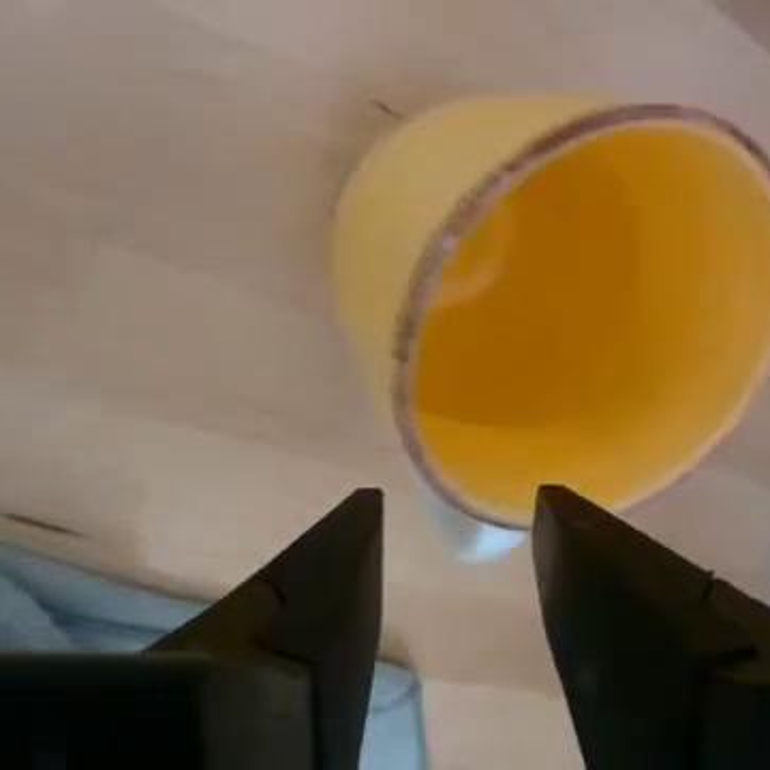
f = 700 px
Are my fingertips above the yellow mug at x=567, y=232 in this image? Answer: no
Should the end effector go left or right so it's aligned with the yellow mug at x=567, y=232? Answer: right
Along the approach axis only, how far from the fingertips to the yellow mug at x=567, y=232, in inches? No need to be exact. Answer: 4 inches
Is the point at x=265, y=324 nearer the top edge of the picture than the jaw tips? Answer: yes
